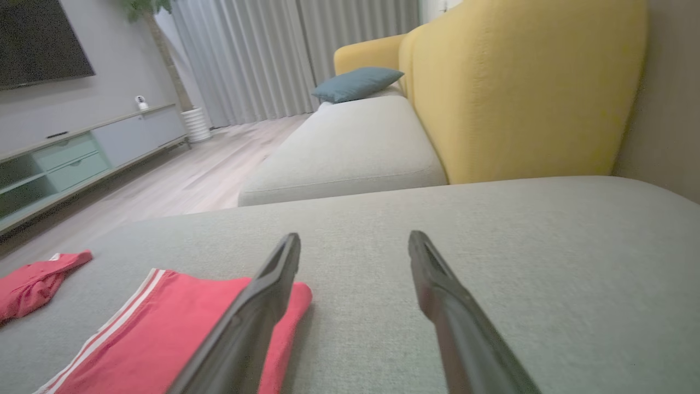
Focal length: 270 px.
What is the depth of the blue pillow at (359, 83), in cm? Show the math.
Actual span ≈ 54.2 cm
Endpoints: (317, 97), (398, 71)
Span in pixels = √((398 - 317)² + (97 - 71)²) = 85 px
Distance from the camera = focal length · actual span / span in pixels = 270 · 54.2 / 85 = 172.2 cm
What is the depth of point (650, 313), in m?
0.209
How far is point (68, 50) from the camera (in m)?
2.050
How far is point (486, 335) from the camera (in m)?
0.065
